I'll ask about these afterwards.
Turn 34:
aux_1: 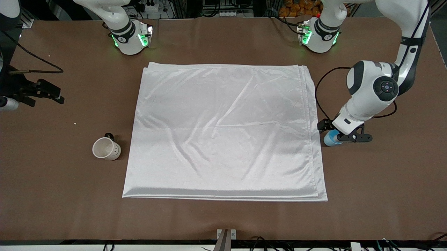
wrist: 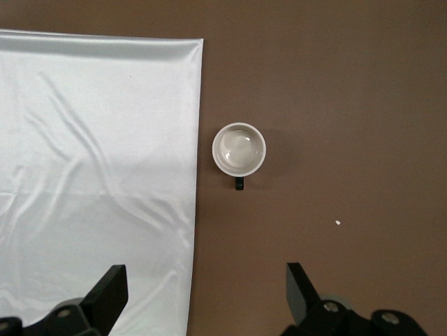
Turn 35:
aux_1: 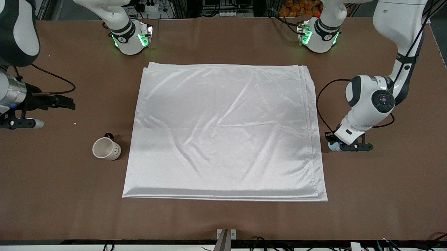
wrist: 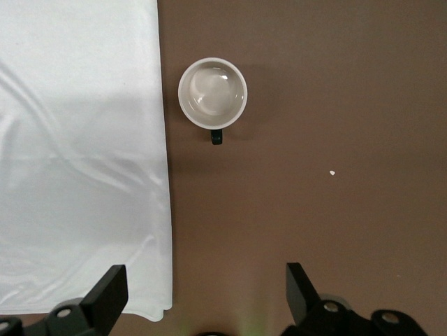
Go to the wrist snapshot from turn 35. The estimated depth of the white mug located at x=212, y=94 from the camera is 45 cm.
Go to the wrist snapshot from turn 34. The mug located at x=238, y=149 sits 56 cm from the camera.
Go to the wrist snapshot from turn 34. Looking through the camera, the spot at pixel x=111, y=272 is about 13 cm away.
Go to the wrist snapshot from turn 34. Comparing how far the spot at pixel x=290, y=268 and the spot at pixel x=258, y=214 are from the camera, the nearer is the spot at pixel x=290, y=268.
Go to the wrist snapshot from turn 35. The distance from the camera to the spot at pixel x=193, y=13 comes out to 41 cm.
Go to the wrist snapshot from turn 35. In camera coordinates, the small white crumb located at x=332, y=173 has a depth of 50 cm.
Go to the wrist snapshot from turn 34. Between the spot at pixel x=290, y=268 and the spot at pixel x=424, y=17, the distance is 61 cm.
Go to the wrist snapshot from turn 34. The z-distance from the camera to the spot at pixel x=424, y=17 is 51 cm.
